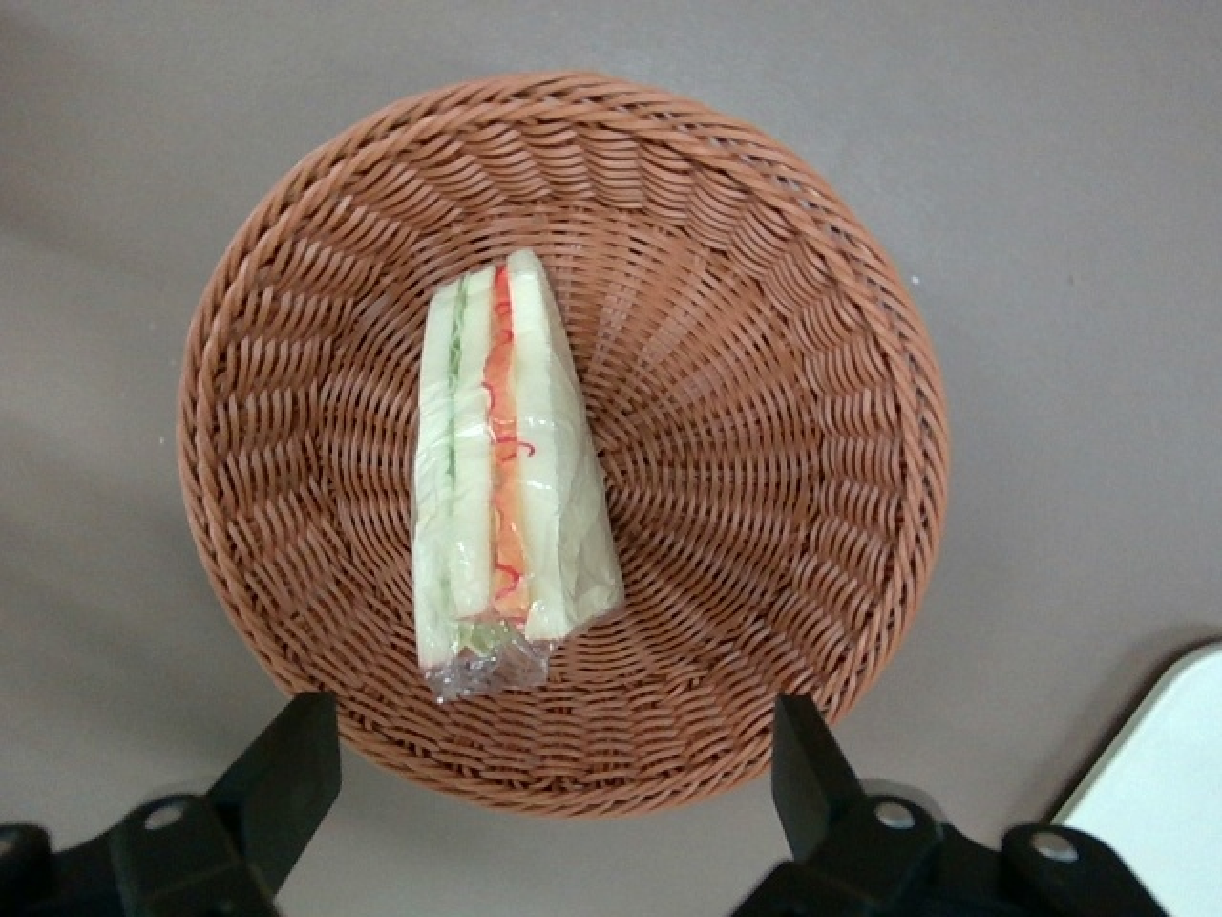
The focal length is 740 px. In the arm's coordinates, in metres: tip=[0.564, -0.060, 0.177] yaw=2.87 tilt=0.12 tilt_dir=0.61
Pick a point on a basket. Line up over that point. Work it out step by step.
Basket: pixel (753, 354)
Where the gripper would land: (595, 566)
Error right in the picture ~ 0.058 m
Error up in the picture ~ 0.060 m
Picture right, in the arm's axes = (cos(yaw), sin(yaw)) = (cos(2.87), sin(2.87)) = (-0.963, 0.268)
Picture up, in the arm's axes = (-sin(yaw), cos(yaw)) = (-0.268, -0.963)
Move = error right * picture right + error up * picture up = 0.058 * (-0.963, 0.268) + 0.060 * (-0.268, -0.963) = (-0.072, -0.042) m
Target = tip + move = (0.564, -0.060) + (-0.072, -0.042) = (0.492, -0.102) m
Distance to move = sqrt((-0.072)**2 + (-0.042)**2) = 0.083 m
Already lined up (within 0.02 m)? 0.083 >= 0.02, so no
